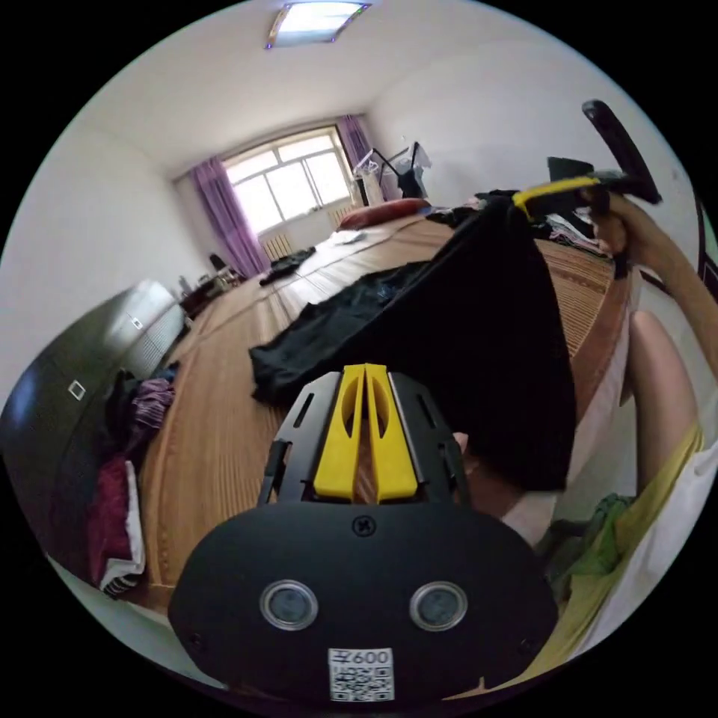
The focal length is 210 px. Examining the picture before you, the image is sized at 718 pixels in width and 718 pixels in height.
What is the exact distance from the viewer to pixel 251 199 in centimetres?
368.4

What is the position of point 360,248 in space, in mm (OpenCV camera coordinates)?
(-4, -764, 1266)

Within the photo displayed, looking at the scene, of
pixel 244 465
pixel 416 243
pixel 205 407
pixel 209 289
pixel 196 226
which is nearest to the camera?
pixel 244 465

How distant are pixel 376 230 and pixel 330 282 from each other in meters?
0.945

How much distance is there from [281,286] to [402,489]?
135.9cm

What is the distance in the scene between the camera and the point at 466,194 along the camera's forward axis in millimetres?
2817

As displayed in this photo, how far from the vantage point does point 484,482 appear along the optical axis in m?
0.235

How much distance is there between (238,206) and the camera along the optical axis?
3491 mm

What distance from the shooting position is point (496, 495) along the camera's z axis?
21.5 centimetres

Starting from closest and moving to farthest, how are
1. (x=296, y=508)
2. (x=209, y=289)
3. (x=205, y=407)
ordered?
(x=296, y=508) < (x=205, y=407) < (x=209, y=289)

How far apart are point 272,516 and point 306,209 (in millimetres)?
5934

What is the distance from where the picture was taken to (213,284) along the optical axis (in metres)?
2.264

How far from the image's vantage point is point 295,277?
4.100ft

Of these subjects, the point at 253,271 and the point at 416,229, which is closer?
the point at 416,229

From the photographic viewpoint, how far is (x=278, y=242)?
4437 mm

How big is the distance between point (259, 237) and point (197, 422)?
17.290 ft

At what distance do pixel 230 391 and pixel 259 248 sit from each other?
4963mm

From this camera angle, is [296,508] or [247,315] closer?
[296,508]

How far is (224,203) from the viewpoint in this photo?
3.309m

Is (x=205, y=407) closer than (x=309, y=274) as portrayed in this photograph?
Yes

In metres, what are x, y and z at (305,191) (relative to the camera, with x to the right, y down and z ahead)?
(-1.379, -4.290, 4.065)

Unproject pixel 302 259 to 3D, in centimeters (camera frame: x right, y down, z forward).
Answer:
(-49.4, -88.2, 160.7)
